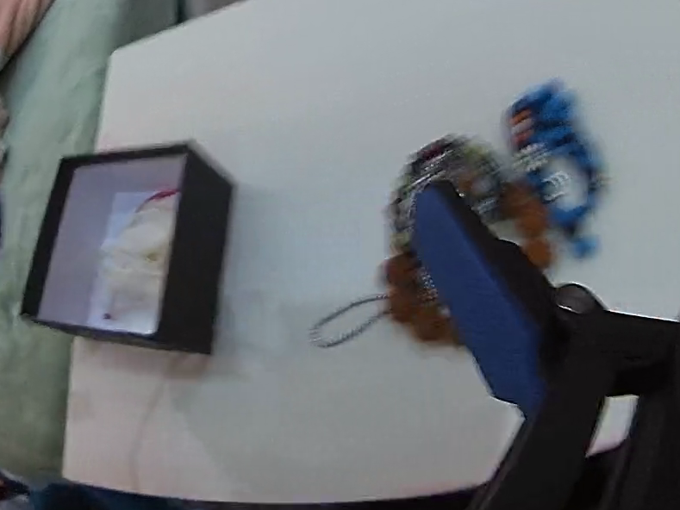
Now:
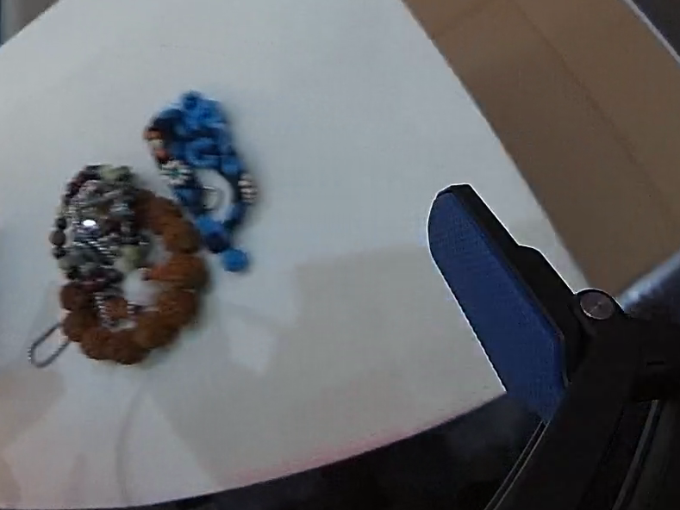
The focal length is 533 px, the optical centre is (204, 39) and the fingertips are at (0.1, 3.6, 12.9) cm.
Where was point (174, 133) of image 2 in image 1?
[538, 118]
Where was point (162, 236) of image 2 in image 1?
[520, 219]
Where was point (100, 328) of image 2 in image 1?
[430, 309]
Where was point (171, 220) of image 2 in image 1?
[529, 203]
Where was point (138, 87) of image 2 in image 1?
[450, 69]
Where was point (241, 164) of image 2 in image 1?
[593, 159]
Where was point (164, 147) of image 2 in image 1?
[528, 130]
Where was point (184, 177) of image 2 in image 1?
[540, 163]
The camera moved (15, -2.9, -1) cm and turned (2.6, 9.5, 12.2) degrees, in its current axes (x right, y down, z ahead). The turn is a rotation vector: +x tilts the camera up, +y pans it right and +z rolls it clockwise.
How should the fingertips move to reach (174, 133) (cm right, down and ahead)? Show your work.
In image 1: (538, 118)
Lens distortion: too large to triangulate
Depth by eye ≈ 26.7 cm
Right of the camera = (x - centre x) · depth / focal length = (174 - 204) · 26.7 / 533 = -1.5 cm
Down from the camera = (y - centre y) · depth / focal length = (133 - 39) · 26.7 / 533 = 4.7 cm
From the fingertips = (right, down, depth) - fingertips = (-1.5, 4.7, 26.7) - (0.1, 3.6, 12.9) = (-1.6, 1.1, 13.8) cm
If I closed now, would that point be between the fingertips? no
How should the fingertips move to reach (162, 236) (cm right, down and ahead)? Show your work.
In image 1: (520, 219)
Lens distortion: too large to triangulate
Depth by eye ≈ 24.5 cm
Right of the camera ≈ -2.0 cm
Down from the camera ≈ 9.5 cm
From the fingertips = (right, down, depth) - fingertips = (-2.0, 9.5, 24.5) - (0.1, 3.6, 12.9) = (-2.1, 5.9, 11.6) cm
If I closed now, would that point be between the fingertips? no
